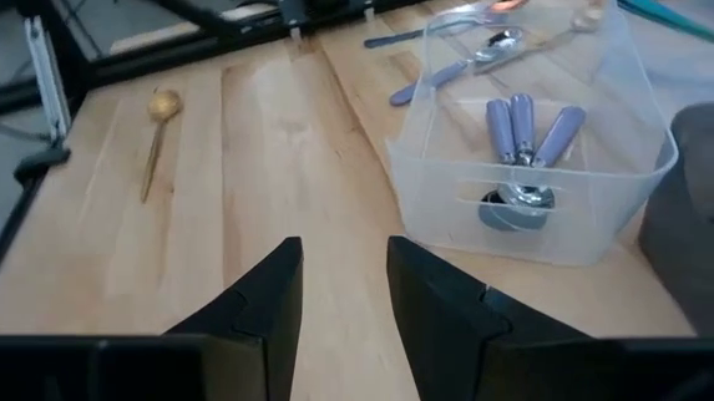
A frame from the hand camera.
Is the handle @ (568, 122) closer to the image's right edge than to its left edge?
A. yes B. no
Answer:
A.
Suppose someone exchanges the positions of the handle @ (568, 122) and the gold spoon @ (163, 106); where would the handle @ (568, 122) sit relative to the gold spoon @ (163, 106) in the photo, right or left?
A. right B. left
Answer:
B.
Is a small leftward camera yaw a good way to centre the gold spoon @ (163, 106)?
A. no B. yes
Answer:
B.
